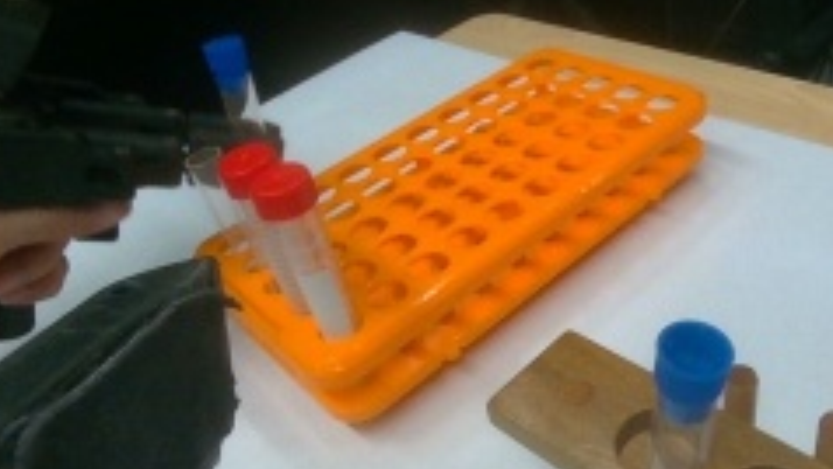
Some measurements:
1. how wide the small blue cap located at (694,348) is (metres)? Number only.
0.015
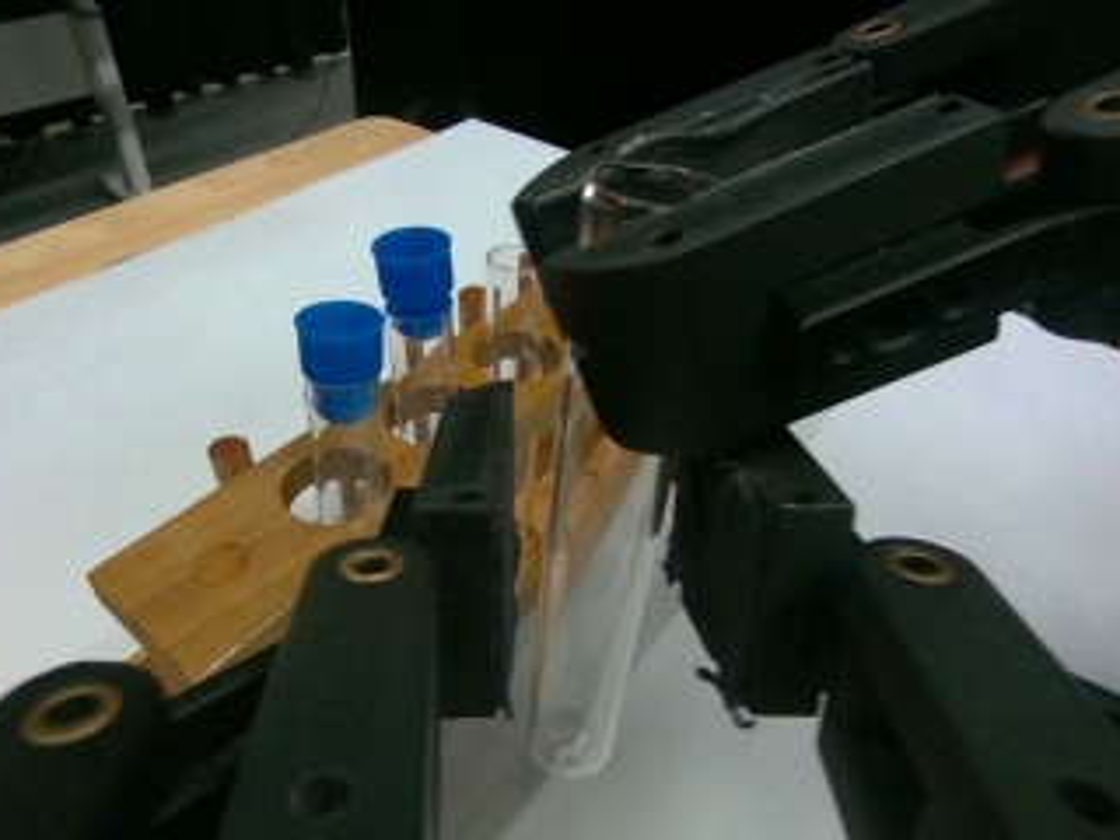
2. how wide the blue cap located at (341,323) is (metres)? Number only.
0.014
